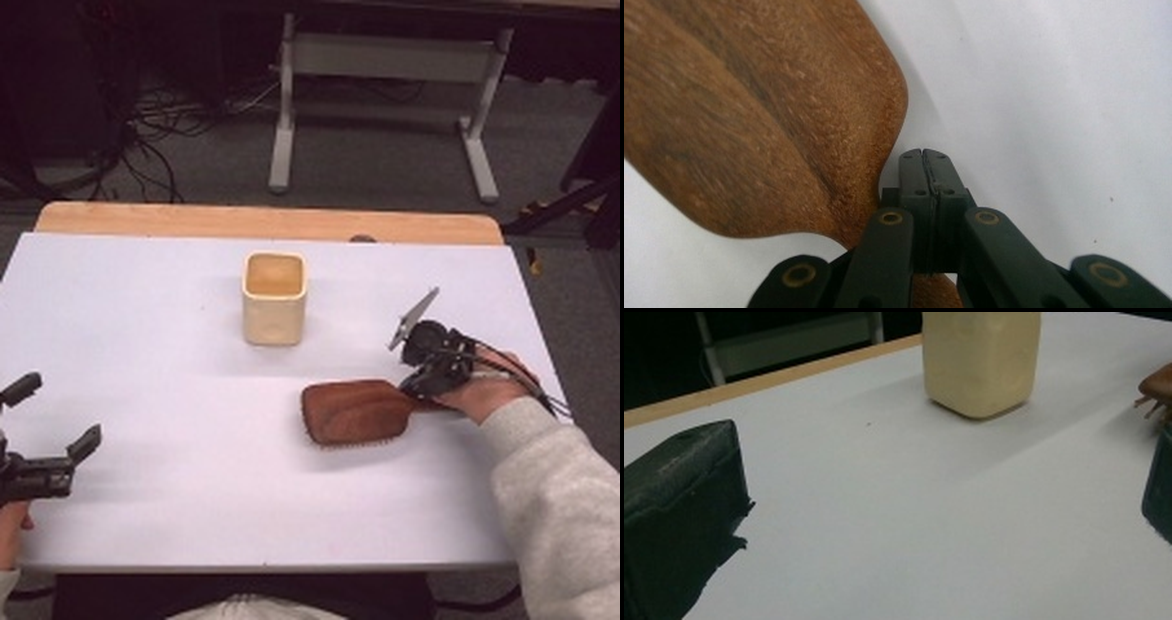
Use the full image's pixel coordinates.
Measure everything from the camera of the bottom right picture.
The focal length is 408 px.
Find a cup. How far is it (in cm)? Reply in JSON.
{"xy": [981, 339], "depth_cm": 30.8}
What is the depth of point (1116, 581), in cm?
20.2
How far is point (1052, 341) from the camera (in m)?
0.540
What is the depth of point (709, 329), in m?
1.554
